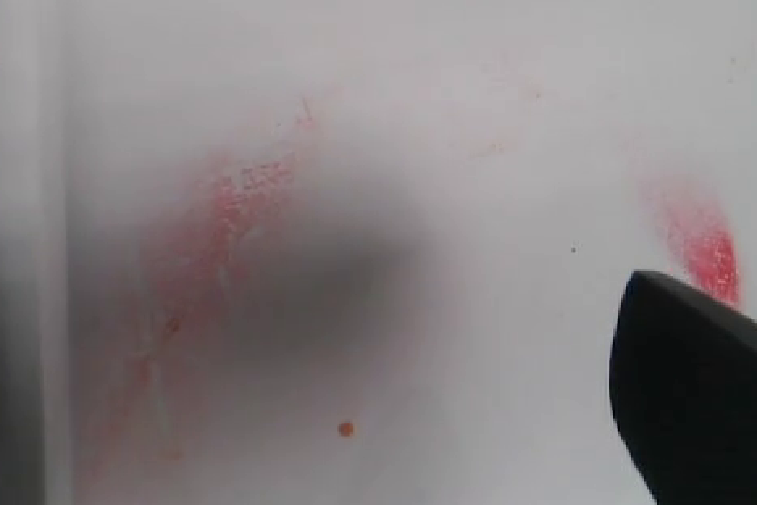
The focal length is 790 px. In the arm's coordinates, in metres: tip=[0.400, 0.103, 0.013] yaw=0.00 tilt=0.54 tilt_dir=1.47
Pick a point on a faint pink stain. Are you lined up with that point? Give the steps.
Faint pink stain: at (690, 217)
Where the gripper would land: (275, 349)
Gap right in the picture ~ 0.088 m
Gap up in the picture ~ 0.029 m
Picture right, in the arm's axes = (cos(yaw), sin(yaw)) = (cos(0.00), sin(0.00)) = (1.000, 0.000)
Picture up, in the arm's axes = (-sin(yaw), cos(yaw)) = (0.000, 1.000)
Move = gap right * picture right + gap up * picture up = 0.088 * (1.000, 0.000) + 0.029 * (0.000, 1.000) = (0.088, 0.029) m
Target = tip + move = (0.400, 0.103) + (0.088, 0.029) = (0.488, 0.132) m
Distance to move = sqrt(0.088**2 + 0.029**2) = 0.093 m
Lined up (within 0.02 m)? 0.093 >= 0.02, so no
